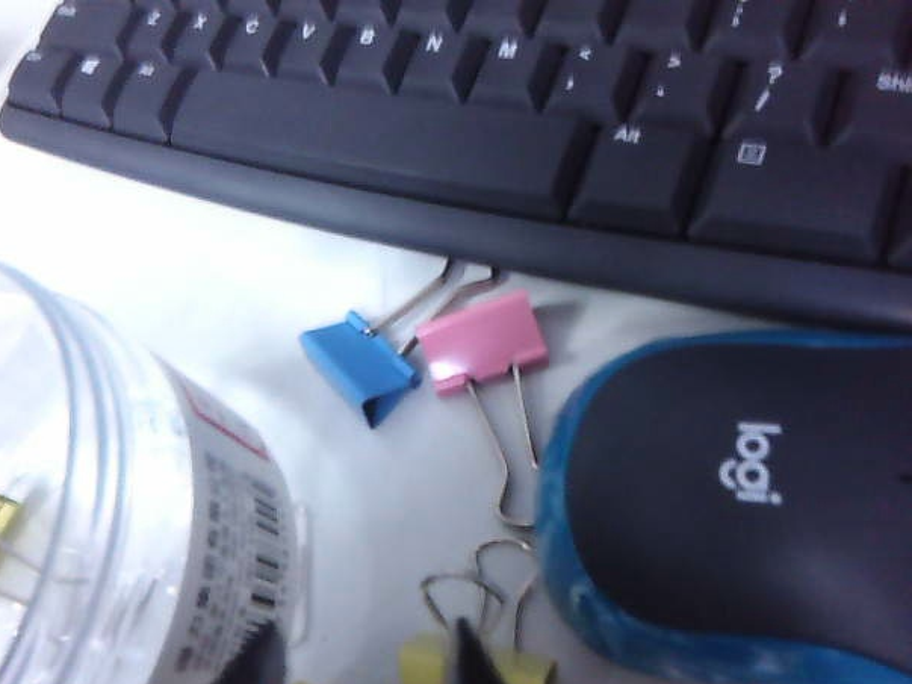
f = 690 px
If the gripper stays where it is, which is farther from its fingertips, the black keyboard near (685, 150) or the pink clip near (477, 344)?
the black keyboard
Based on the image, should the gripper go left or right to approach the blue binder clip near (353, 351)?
left
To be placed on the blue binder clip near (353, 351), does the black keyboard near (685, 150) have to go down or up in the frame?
down
